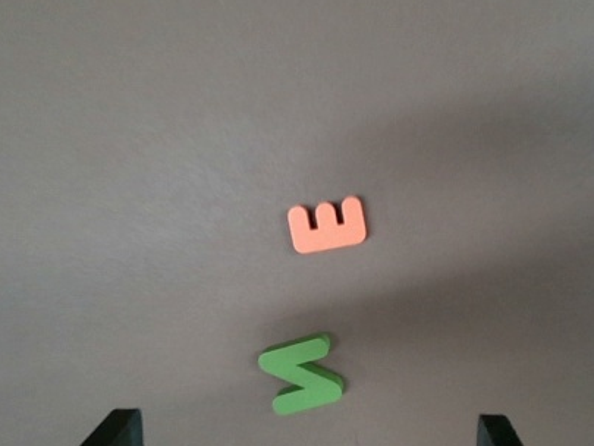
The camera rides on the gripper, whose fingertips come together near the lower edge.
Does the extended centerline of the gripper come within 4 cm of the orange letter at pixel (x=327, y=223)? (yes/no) No
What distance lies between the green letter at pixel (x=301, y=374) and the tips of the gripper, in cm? 8.7 cm
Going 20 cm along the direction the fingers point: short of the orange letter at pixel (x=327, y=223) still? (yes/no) No
